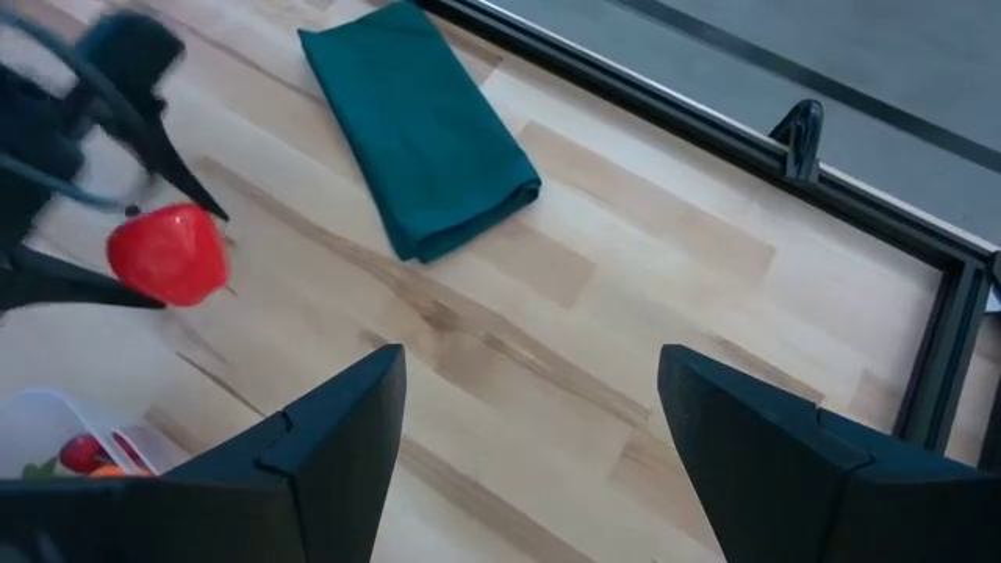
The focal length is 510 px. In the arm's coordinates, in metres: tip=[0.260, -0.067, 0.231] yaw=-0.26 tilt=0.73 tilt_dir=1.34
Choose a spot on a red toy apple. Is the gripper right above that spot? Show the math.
Red toy apple: pixel (165, 247)
Going straight down, the gripper lands at: (523, 444)
Error right in the image ≈ -0.192 m
Error up in the image ≈ 0.092 m
Image right, in the arm's axes = (cos(yaw), sin(yaw)) = (cos(-0.26), sin(-0.26)) = (0.966, -0.257)
Image up, in the arm's axes = (-sin(yaw), cos(yaw)) = (0.257, 0.966)
Move = error right · image right + error up · image up = -0.192 · (0.966, -0.257) + 0.092 · (0.257, 0.966) = (-0.162, 0.138) m
Target = tip + move = (0.260, -0.067) + (-0.162, 0.138) = (0.098, 0.071) m
Length of the move = √((-0.162)² + 0.138²) = 0.213 m
Lined up (within 0.02 m)? 0.213 ≥ 0.02, so no
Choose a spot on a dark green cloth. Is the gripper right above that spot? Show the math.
Dark green cloth: pixel (449, 172)
Going straight down, the gripper lands at: (523, 444)
Error right in the image ≈ -0.056 m
Error up in the image ≈ 0.201 m
Image right, in the arm's axes = (cos(yaw), sin(yaw)) = (cos(-0.26), sin(-0.26)) = (0.966, -0.257)
Image up, in the arm's axes = (-sin(yaw), cos(yaw)) = (0.257, 0.966)
Move = error right · image right + error up · image up = -0.056 · (0.966, -0.257) + 0.201 · (0.257, 0.966) = (-0.002, 0.209) m
Target = tip + move = (0.260, -0.067) + (-0.002, 0.209) = (0.258, 0.142) m
Length of the move = √((-0.002)² + 0.209²) = 0.209 m
Lined up (within 0.02 m)? 0.209 ≥ 0.02, so no
